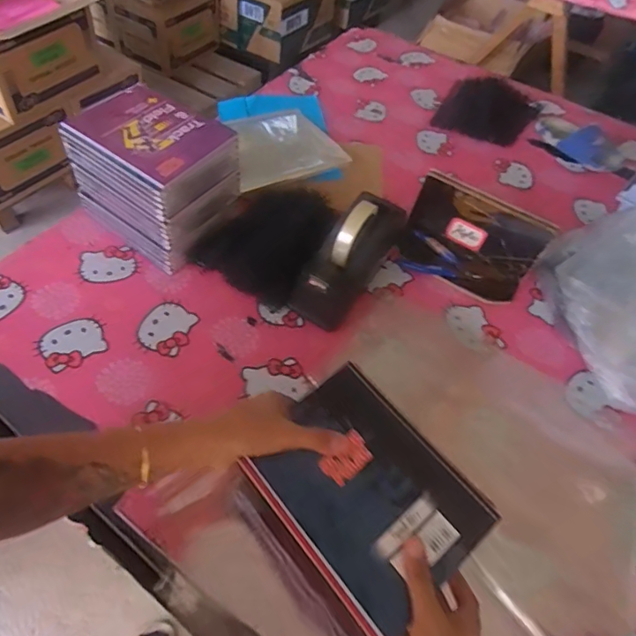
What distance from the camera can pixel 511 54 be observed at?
2.238 metres

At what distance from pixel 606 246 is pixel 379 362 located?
0.321 m

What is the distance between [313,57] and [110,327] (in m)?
0.856

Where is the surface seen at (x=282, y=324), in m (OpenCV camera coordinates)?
(-0.052, 0.007, 0.710)

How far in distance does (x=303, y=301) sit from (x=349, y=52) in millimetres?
812

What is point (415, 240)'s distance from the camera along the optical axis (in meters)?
0.802

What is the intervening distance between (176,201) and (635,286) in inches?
22.65

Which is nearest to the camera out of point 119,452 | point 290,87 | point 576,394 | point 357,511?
point 119,452

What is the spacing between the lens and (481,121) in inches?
42.14

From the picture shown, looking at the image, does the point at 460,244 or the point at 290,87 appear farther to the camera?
the point at 290,87

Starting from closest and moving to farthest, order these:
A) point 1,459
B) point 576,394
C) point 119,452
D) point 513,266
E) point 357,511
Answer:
point 1,459, point 119,452, point 357,511, point 576,394, point 513,266

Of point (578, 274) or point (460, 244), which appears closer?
point (578, 274)

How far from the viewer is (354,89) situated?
3.598 feet

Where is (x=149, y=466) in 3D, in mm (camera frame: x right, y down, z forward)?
(-151, 131, 440)

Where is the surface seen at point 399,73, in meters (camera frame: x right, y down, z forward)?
(0.196, -0.595, 1.172)

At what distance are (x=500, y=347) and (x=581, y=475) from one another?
0.599 ft

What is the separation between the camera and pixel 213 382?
638mm

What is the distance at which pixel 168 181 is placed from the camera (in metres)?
0.611

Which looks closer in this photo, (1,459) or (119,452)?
(1,459)

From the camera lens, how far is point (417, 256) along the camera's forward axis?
2.632ft

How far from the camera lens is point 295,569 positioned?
53.9 cm

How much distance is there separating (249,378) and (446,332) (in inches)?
11.77

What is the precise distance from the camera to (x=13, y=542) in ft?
4.240
